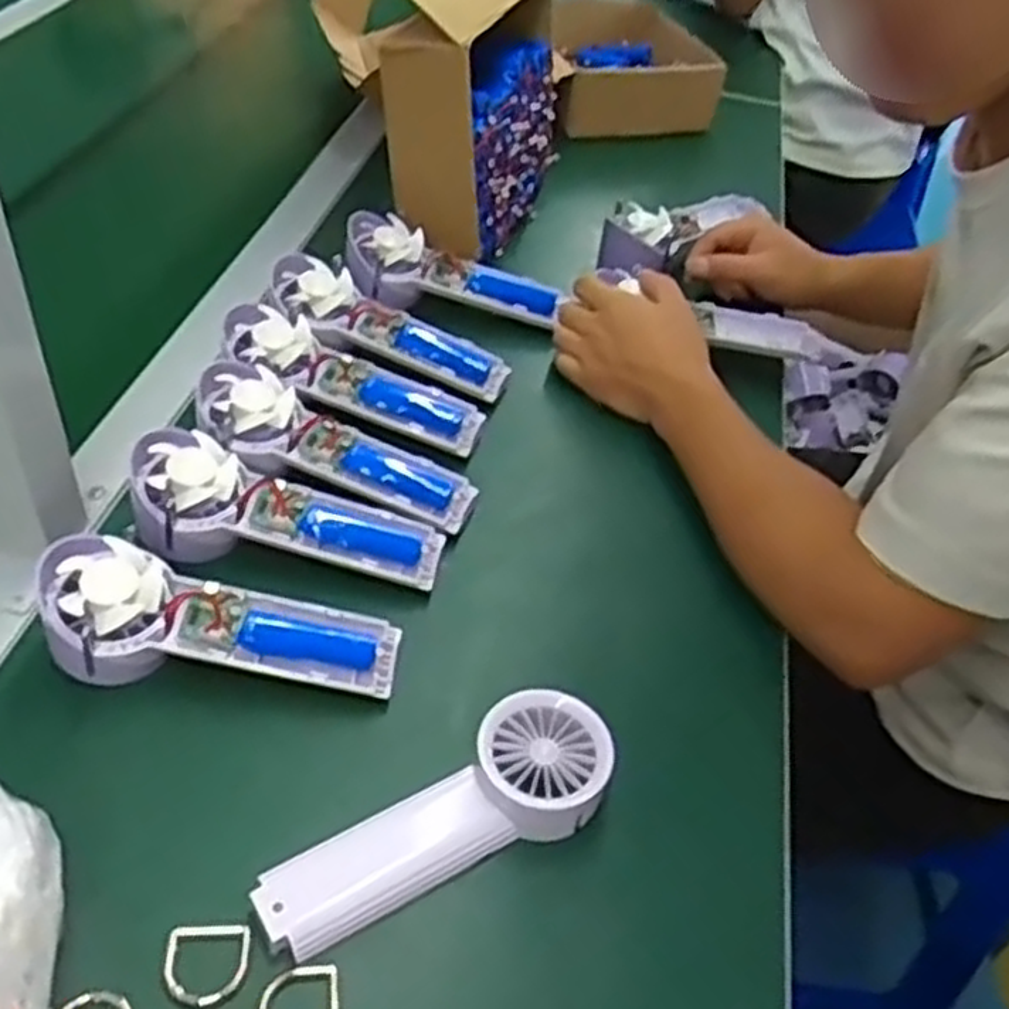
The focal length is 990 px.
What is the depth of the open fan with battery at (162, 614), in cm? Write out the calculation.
Edges: (35, 590), (388, 700)
Actual size ≈ 18.6 cm
Size in the image = √((388 − 35)² + (700 − 590)²) = 370 px
Depth = focal length × actual size / size in the image = 990 × 18.6 / 370 = 49.8 cm
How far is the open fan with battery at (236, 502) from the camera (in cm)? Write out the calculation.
Edges: (131, 497), (443, 534)
Actual size ≈ 17.7 cm
Size in the image = √((443 − 131)² + (534 − 497)²) = 314 px
Depth = focal length × actual size / size in the image = 990 × 17.7 / 314 = 55.8 cm
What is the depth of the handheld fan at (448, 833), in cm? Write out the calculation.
Edges: (273, 950), (598, 713)
Actual size ≈ 18.0 cm
Size in the image = √((598 − 273)² + (950 − 713)²) = 402 px
Depth = focal length × actual size / size in the image = 990 × 18.0 / 402 = 44.3 cm
